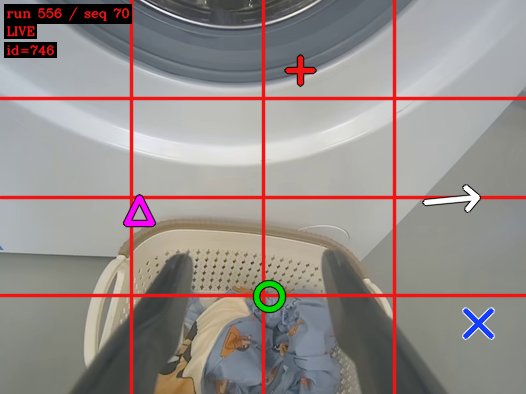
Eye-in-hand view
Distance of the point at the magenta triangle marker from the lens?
That's 37.3 centimetres.
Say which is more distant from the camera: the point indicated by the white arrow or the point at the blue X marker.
The point indicated by the white arrow is further.
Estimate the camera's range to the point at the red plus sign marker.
Roughly 27.7 centimetres from the viewpoint.
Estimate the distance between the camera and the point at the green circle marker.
42.8 centimetres, roughly.
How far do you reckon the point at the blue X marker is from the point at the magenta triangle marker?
roughly 57.8 centimetres
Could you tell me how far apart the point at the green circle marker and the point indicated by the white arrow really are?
About 62.6 centimetres, straight-line.
